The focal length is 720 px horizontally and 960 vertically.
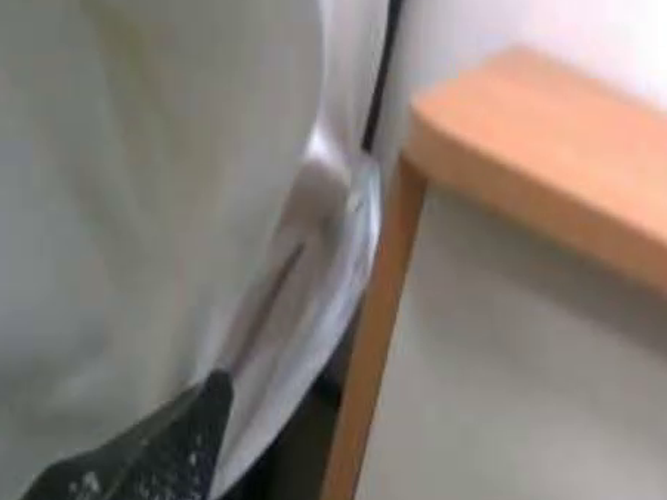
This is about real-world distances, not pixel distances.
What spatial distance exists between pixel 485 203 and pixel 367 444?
91 mm

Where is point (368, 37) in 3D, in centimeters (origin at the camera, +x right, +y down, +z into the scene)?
(2.3, -9.4, 43.9)

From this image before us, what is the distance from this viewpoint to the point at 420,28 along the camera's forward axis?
0.565 metres

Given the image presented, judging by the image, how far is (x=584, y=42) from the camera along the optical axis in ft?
1.717

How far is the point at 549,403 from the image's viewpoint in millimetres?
254

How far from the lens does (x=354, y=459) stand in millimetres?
285

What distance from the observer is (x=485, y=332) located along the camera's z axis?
0.844 ft

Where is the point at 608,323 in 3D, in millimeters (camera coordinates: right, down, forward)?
(97, 19, 240)

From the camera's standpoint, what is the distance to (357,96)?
434 mm

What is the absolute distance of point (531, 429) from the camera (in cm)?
25.8

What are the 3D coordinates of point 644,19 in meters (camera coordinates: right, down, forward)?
(0.228, -0.127, 0.506)

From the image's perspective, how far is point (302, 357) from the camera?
0.388 metres

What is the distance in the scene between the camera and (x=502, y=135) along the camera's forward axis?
272 millimetres
